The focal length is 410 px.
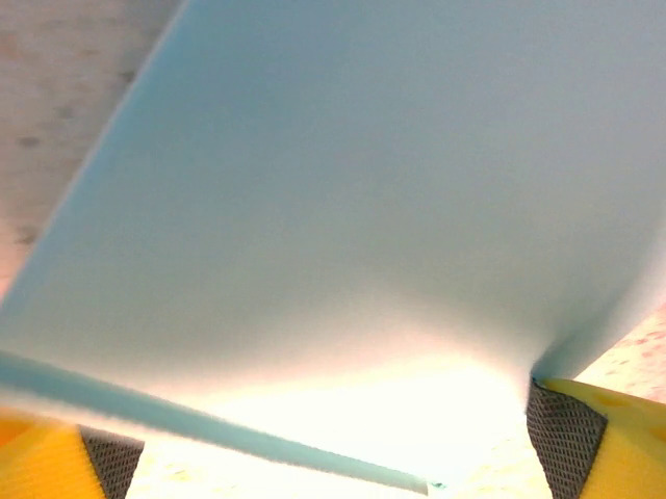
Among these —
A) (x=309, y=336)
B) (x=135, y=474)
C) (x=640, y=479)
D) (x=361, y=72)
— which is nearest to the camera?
(x=640, y=479)

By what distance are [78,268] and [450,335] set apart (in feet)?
0.315

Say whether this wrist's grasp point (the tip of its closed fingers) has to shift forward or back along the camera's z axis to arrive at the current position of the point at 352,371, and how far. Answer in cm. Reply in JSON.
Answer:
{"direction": "forward", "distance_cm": 2.3}

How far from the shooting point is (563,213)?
0.105 m

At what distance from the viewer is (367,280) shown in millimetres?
103

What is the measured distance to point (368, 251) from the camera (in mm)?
100

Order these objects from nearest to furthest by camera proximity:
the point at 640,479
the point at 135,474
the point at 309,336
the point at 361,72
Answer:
the point at 640,479, the point at 361,72, the point at 309,336, the point at 135,474

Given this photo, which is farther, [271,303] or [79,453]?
[271,303]

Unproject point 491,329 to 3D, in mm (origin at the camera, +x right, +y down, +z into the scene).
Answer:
(47, 24, 119)

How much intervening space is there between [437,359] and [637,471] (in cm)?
6.1

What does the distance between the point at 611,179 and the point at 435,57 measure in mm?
59

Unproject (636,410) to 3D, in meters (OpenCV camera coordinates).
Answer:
(0.054, 0.029, 0.072)

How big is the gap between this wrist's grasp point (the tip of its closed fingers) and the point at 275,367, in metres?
0.023

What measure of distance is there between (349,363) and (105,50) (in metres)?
0.092

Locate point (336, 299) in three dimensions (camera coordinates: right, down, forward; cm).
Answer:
(0.1, 1.3, 10.4)

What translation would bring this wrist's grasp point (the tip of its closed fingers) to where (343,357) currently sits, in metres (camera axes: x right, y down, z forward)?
(0.002, -0.004, 0.020)

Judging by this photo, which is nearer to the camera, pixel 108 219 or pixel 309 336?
pixel 108 219

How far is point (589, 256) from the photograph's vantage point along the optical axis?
114 millimetres

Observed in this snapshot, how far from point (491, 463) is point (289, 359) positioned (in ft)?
0.451

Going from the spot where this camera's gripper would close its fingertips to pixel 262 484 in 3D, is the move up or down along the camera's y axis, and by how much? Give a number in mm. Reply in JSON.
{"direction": "down", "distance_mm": 55}

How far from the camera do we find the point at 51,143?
78mm

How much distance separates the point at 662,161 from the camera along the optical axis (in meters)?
0.104

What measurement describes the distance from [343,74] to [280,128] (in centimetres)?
1.7

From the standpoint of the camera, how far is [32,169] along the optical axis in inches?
3.14

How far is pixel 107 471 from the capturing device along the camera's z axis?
0.078 metres

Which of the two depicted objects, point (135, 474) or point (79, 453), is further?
point (135, 474)

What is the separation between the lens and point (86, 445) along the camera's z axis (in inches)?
2.82
